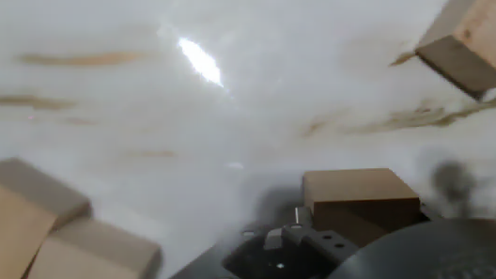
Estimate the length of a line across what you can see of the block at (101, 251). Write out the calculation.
Actual span ≈ 6.3 cm
Endpoints: (39, 251), (159, 251)
Apparent span = 159 − 39 = 120 px
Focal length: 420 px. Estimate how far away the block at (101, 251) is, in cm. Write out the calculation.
Depth = focal length × actual span ÷ apparent span = 420 × 6.3 ÷ 120 = 22.1 cm
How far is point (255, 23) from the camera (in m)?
0.27
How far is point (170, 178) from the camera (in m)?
0.26
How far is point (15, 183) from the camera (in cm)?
21.5
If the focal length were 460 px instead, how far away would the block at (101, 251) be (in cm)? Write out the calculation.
Depth = focal length × actual span ÷ apparent span = 460 × 6.3 ÷ 120 = 24.1 cm
